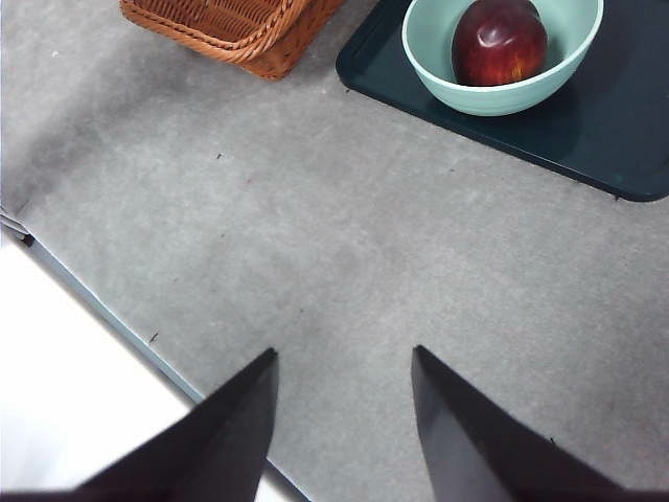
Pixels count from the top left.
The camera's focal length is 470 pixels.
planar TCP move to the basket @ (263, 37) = left 5.9 cm and up 9.2 cm
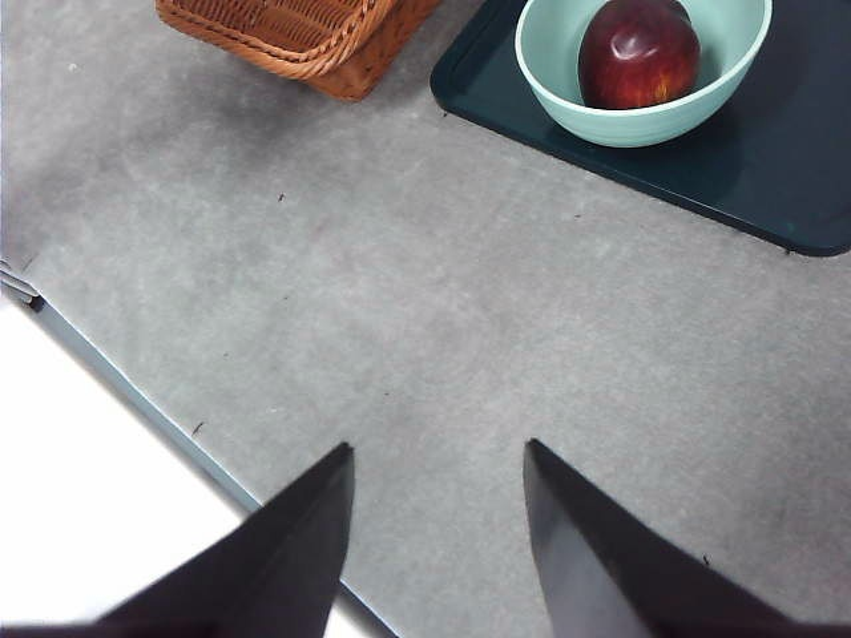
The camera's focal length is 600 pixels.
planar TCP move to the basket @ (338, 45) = left 5.7 cm and up 9.3 cm
